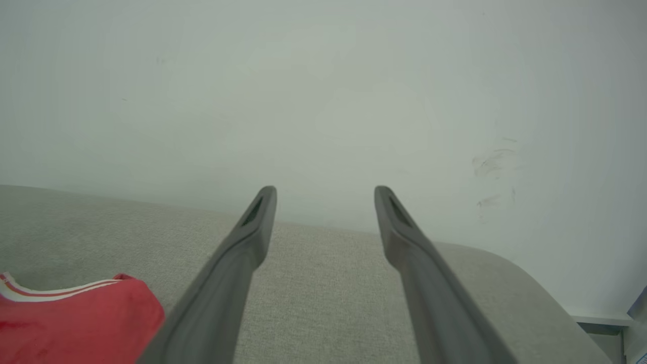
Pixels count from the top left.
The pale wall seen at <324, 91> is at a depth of 497 mm.
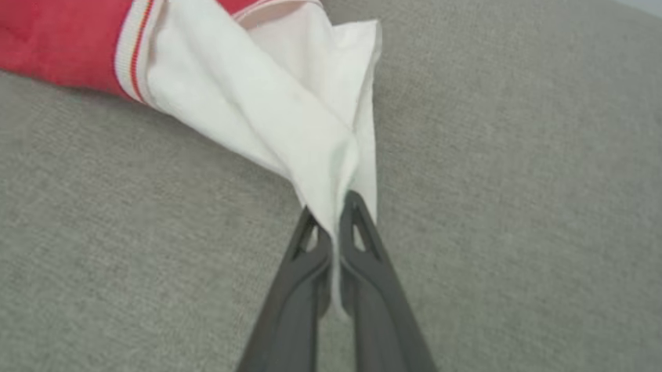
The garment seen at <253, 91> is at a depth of 129 mm.
